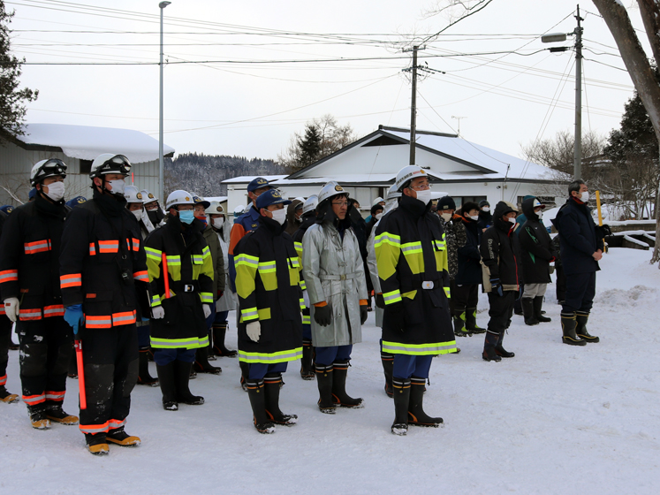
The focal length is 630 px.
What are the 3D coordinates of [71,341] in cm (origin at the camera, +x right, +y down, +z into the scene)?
(-228, 83, 543)

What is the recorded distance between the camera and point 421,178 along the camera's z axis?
554cm

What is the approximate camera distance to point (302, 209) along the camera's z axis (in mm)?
7348

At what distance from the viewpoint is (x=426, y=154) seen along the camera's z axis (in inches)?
1382

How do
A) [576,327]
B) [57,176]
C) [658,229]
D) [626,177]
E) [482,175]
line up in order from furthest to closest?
[626,177], [482,175], [658,229], [576,327], [57,176]

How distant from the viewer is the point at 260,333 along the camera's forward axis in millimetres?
5321

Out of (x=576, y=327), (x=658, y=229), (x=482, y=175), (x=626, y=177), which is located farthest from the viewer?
(x=626, y=177)

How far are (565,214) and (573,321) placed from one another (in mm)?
1515

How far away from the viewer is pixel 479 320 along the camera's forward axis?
11357 millimetres

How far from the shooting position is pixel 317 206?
20.1 ft

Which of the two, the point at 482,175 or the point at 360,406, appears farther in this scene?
the point at 482,175

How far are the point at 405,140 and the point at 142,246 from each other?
31.8 meters

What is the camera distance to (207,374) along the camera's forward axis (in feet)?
24.8

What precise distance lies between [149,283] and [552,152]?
5504 cm

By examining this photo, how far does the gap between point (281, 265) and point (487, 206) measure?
7503mm

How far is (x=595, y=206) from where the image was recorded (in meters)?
35.0

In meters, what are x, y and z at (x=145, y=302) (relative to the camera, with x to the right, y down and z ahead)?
(-1.56, 0.47, 5.23)

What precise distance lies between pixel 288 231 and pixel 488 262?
3.38 metres

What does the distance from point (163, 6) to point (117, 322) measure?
2495 cm

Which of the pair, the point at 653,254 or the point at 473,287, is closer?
the point at 473,287

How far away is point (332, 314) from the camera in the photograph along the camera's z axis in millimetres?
5860

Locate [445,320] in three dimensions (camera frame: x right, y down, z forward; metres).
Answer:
(0.98, 0.62, 5.41)

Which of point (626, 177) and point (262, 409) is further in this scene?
point (626, 177)
